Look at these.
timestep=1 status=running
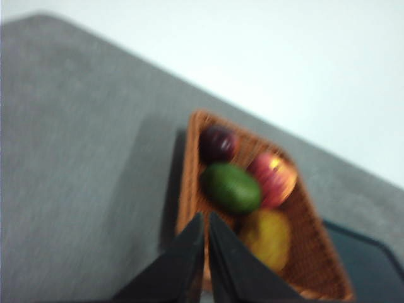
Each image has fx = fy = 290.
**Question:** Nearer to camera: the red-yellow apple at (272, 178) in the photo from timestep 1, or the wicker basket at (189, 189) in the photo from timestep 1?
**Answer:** the wicker basket

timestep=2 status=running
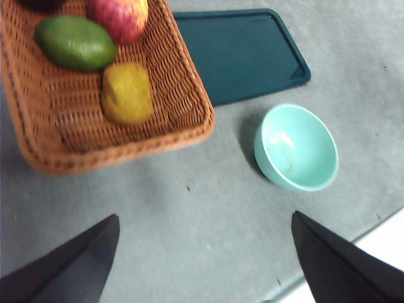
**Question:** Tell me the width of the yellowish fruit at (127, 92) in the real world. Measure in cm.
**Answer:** 5.4 centimeters

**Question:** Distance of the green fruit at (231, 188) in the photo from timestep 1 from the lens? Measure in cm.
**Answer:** 34.7 centimeters

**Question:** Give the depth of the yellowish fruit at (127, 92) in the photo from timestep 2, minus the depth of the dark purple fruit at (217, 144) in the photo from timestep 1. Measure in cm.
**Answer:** -10.5 centimeters

